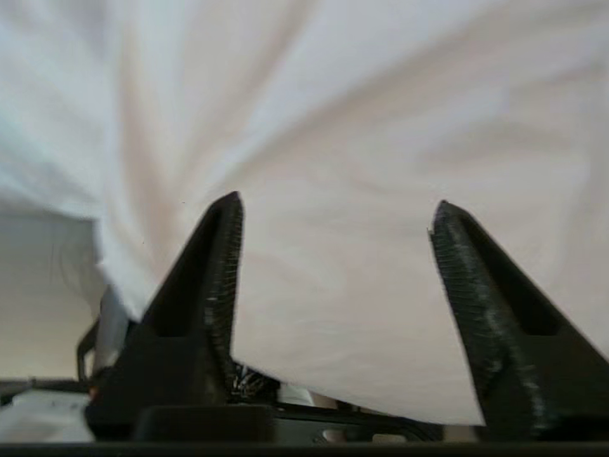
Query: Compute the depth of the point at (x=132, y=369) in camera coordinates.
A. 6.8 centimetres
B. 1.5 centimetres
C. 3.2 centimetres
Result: A
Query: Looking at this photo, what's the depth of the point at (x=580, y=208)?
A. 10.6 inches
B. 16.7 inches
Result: A
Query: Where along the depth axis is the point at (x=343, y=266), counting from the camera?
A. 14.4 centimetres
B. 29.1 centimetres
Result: B
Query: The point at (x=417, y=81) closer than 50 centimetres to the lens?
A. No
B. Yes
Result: B
